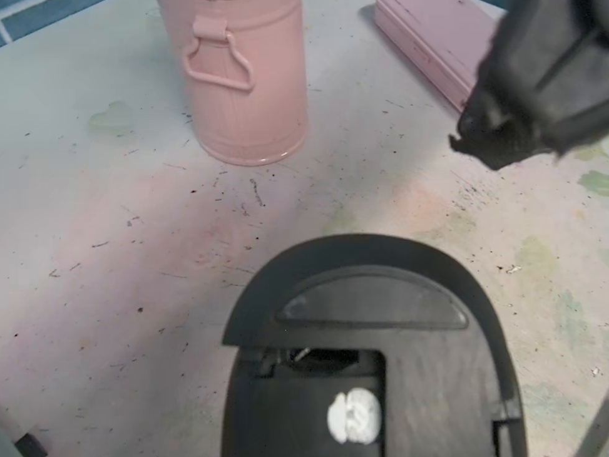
Could you check which is nearer to the camera, the surface at (126, 195) or the surface at (454, 42)? Closer: the surface at (126, 195)
Which is farther away in this picture, the surface at (563, 444) or the surface at (126, 350)? I think the surface at (126, 350).
Find the distance between the surface at (415, 90) and the camera. Estimated at 38.8 cm.
Please estimate how far the surface at (126, 195) lies from the surface at (126, 350). The distance is about 11.4 cm.
the surface at (455, 270) further than 3 cm from cam Yep
I want to know how far the surface at (13, 253) is from the camera. Somewhere near 30.0 cm.
